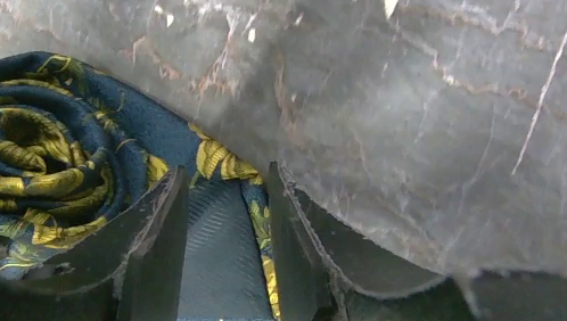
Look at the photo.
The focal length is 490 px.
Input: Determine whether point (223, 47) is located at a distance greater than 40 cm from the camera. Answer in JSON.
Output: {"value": false}
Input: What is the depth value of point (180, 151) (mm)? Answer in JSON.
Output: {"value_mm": 158}
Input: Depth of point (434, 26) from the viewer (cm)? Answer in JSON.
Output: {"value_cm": 13.2}
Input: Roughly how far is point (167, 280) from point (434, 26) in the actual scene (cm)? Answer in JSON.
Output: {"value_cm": 9.2}
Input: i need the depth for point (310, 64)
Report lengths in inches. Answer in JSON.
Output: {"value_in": 5.7}
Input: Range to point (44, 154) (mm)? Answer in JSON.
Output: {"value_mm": 145}
